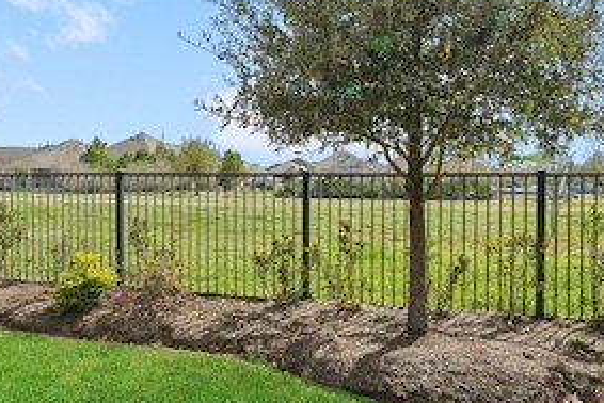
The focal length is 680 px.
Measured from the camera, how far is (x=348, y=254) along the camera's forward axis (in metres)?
6.42

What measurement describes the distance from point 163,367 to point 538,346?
2861 millimetres

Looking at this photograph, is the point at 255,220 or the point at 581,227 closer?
the point at 581,227

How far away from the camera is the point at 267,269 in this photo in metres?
6.82

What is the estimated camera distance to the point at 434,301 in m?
6.74

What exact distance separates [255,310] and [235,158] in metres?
36.3

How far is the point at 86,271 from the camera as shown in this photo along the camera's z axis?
6.42m

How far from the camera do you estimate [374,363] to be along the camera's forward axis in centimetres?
473

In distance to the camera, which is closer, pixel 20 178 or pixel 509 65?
pixel 509 65

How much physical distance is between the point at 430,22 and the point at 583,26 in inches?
43.5

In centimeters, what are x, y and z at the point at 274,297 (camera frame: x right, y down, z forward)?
(-28, 95, 676)

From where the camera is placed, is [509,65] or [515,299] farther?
[515,299]

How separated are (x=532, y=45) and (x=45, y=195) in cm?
631

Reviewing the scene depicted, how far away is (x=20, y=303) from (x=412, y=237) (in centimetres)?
408

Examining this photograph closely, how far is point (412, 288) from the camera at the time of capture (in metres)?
5.47

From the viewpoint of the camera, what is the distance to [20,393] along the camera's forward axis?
437cm

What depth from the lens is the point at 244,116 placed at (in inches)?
220

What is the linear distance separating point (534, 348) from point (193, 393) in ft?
8.45

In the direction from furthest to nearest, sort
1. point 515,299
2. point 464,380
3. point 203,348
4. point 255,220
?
point 255,220
point 515,299
point 203,348
point 464,380

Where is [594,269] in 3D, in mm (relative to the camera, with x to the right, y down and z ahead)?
(2475, 574, 5853)

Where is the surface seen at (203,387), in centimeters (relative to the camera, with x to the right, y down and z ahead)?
(-65, 123, 451)

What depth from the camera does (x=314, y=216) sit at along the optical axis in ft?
23.1

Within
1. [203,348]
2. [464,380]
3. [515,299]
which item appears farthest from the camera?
[515,299]
